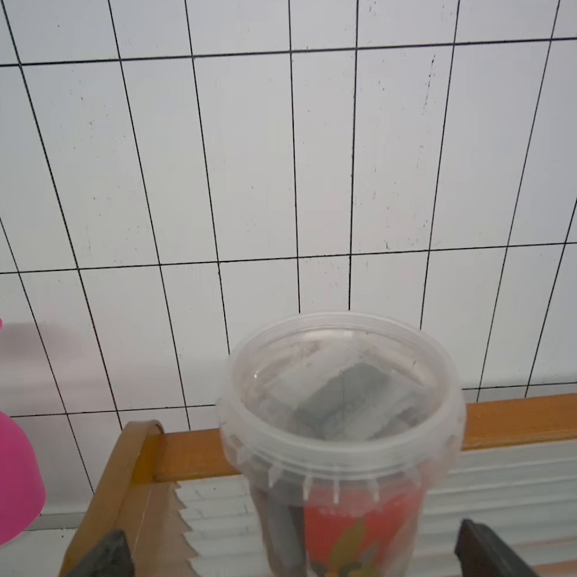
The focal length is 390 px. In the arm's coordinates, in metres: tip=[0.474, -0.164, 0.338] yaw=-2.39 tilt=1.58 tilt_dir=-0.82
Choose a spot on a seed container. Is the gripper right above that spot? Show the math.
Seed container: pixel (342, 452)
Spot straight below the gripper: (288, 542)
Offset right in the image ≈ 0.013 m
Offset up in the image ≈ 0.005 m
Image right, in the arm's axes = (cos(yaw), sin(yaw)) = (cos(-2.39), sin(-2.39)) = (-0.731, -0.683)
Image up, in the arm's axes = (-sin(yaw), cos(yaw)) = (0.683, -0.731)
Move = offset right × image right + offset up × image up = 0.013 × (-0.731, -0.683) + 0.005 × (0.683, -0.731) = (-0.006, -0.013) m
New position = tip + move = (0.474, -0.164) + (-0.006, -0.013) = (0.468, -0.177) m
Length of the move = √((-0.006)² + (-0.013)²) = 0.014 m
Lined up (within 0.02 m)? 0.014 < 0.02, so yes
